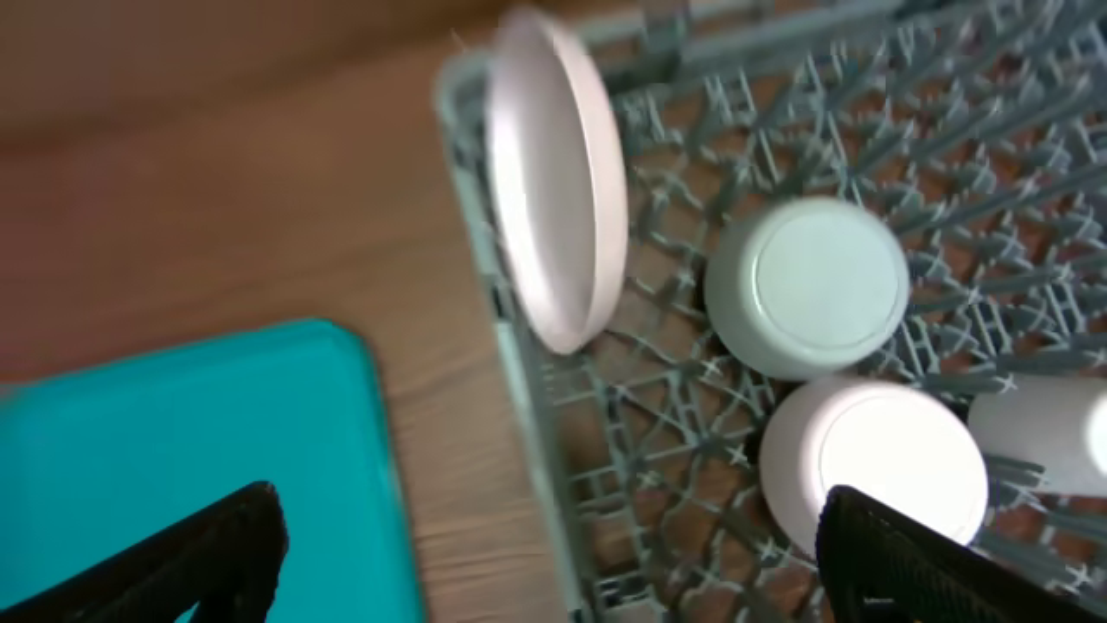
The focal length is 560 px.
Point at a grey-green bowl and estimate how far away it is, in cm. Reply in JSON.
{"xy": [808, 286], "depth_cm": 31.3}
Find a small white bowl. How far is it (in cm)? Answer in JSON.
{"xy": [874, 457], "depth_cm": 30.0}
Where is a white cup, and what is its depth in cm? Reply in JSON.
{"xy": [1038, 435], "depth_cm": 30.8}
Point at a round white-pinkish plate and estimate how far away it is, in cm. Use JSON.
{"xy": [554, 180], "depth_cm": 32.6}
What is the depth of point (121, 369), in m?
0.419
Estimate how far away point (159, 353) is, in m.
0.417
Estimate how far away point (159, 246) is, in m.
0.443
